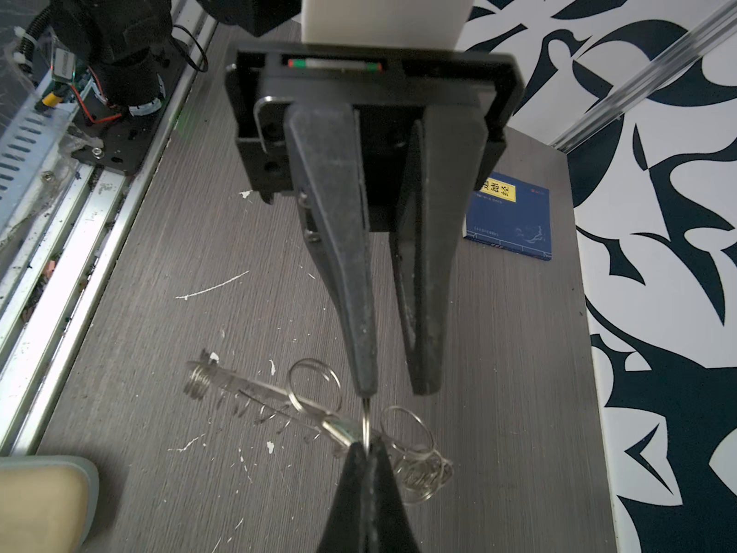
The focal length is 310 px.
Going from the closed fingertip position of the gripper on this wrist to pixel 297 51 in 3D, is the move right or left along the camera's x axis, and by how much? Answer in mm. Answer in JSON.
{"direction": "left", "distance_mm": 22}

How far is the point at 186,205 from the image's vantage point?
0.36 m

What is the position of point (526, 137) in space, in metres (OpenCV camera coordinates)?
(0.335, -0.276, 0.659)

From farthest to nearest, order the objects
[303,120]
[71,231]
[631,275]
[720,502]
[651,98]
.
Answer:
[651,98] > [631,275] > [720,502] > [71,231] > [303,120]

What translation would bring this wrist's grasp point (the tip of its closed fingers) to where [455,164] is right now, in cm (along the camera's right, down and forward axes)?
(2.8, -8.4, 0.2)

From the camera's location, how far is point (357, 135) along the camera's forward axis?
0.09 meters

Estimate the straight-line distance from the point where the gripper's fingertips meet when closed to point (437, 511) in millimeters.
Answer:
355

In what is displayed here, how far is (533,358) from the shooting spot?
489 mm

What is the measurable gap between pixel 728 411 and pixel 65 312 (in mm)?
782

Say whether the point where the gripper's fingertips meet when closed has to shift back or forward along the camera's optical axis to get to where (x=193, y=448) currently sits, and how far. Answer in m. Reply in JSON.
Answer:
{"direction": "forward", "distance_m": 0.205}

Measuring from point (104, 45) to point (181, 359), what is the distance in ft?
0.92

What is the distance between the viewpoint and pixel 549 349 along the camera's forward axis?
1.666 feet

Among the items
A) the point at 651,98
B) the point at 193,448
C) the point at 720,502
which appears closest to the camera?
the point at 193,448

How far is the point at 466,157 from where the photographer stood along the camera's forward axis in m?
0.10

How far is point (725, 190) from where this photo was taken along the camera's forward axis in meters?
0.46

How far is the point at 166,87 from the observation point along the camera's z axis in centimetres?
39.0

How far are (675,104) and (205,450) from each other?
0.86 metres

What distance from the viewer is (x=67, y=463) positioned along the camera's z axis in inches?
9.49

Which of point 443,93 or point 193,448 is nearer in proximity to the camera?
point 443,93

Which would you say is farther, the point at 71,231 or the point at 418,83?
the point at 71,231

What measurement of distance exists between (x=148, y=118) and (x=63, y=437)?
0.32 meters

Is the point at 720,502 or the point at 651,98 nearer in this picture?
the point at 720,502

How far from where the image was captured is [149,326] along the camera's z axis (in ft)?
1.03

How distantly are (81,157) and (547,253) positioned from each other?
2.206 ft

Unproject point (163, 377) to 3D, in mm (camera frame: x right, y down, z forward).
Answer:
(-205, 95, 307)

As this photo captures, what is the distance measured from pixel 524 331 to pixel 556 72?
482 mm

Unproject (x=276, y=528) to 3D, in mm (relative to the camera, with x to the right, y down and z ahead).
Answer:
(-91, 235, 304)
